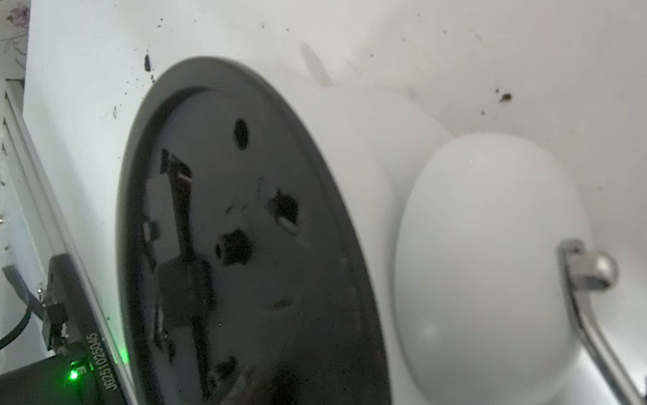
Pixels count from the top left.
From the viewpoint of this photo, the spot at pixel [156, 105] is 121 mm away.
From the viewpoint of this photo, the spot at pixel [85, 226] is 353 mm away.
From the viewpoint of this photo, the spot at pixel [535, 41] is 89 mm away.
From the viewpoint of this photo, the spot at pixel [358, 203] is 81 mm away.
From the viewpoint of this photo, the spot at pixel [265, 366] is 102 mm away.
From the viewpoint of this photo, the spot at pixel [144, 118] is 127 mm away.
